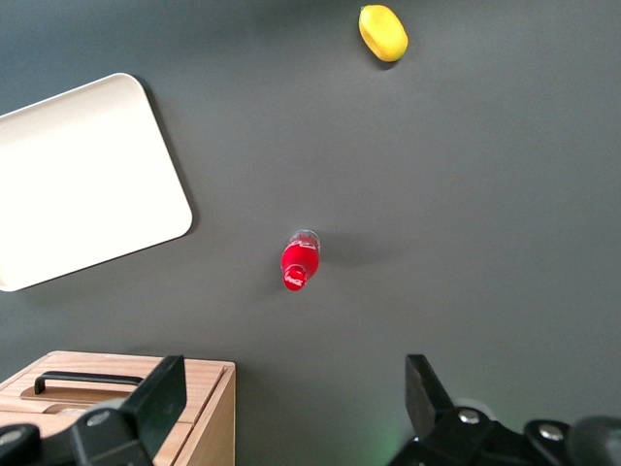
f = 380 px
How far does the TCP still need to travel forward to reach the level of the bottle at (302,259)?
about 0.332 m
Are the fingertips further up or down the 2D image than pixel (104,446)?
up
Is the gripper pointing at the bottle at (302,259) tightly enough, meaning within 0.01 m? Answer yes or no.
no
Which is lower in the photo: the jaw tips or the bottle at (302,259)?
the jaw tips
